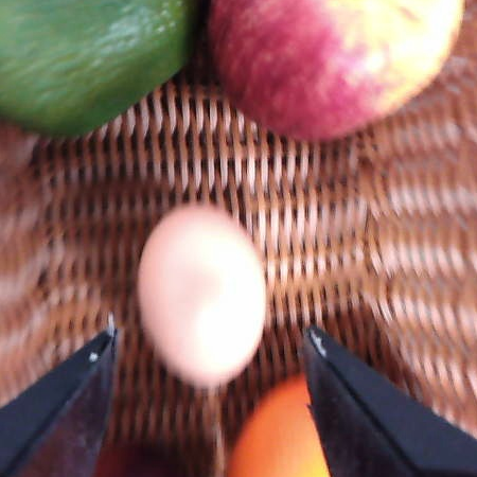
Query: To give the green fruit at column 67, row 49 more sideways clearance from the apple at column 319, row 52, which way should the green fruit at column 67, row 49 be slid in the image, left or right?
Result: Left.
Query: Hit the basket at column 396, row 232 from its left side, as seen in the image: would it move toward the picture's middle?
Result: No.
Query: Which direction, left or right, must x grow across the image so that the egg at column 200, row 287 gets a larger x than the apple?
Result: Left.
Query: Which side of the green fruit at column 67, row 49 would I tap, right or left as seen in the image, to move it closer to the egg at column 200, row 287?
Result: Left.
